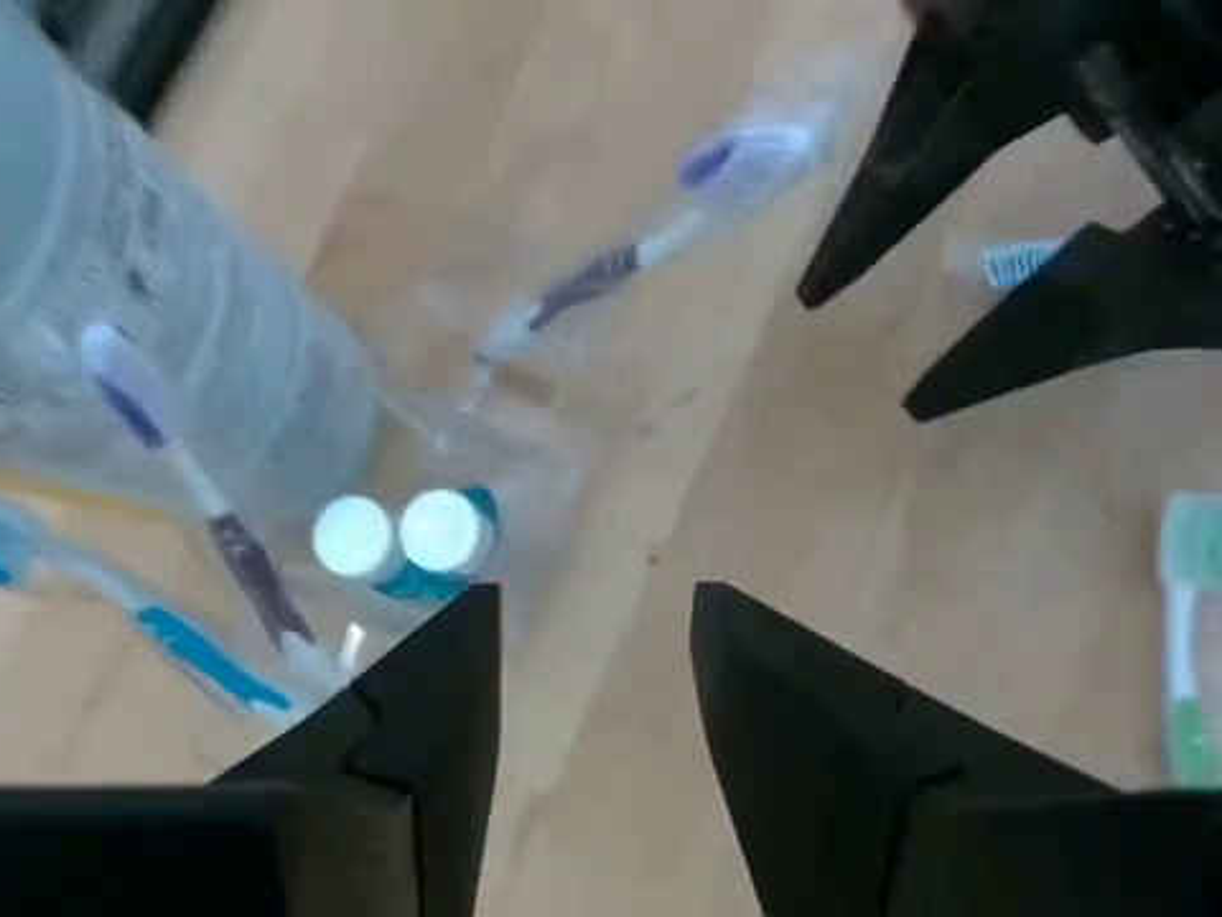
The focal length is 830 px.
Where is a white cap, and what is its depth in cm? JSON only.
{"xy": [449, 533], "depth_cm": 22.1}
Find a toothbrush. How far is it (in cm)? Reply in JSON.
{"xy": [1202, 513], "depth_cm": 26.1}
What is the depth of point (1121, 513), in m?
0.28
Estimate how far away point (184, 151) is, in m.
0.38
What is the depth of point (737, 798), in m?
0.09
